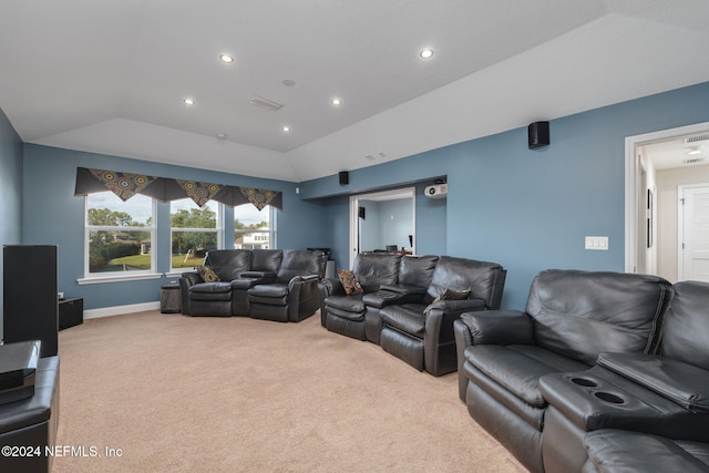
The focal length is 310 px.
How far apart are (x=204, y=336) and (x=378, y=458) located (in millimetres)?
2940

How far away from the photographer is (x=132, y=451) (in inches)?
69.9

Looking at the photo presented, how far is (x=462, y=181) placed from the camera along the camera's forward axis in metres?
4.20

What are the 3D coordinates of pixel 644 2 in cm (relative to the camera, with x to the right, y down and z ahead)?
(191, -154, 201)

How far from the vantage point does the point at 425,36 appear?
2.50 metres

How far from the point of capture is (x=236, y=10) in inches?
87.8

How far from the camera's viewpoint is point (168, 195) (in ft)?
17.5

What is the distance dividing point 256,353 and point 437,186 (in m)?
3.50

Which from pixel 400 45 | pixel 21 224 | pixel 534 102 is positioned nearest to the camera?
pixel 400 45

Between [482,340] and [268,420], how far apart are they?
1.57 m

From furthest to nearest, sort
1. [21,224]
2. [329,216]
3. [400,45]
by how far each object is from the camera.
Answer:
[329,216], [21,224], [400,45]

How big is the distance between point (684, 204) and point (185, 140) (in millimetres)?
8798

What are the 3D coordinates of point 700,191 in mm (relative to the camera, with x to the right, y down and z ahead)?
(6060, -795, 5344)

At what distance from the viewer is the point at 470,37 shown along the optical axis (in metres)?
2.50

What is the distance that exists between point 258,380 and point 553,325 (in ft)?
7.81

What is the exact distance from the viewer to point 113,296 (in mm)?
4828

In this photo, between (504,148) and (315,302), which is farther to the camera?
(315,302)

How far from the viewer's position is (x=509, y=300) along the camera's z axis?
3691 mm

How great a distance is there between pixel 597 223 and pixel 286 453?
335 centimetres

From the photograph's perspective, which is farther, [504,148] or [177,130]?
[177,130]

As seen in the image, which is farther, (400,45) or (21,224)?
(21,224)

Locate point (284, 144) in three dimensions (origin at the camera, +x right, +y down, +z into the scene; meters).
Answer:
(-1.30, -1.70, 5.66)

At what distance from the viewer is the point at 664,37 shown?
7.39 ft
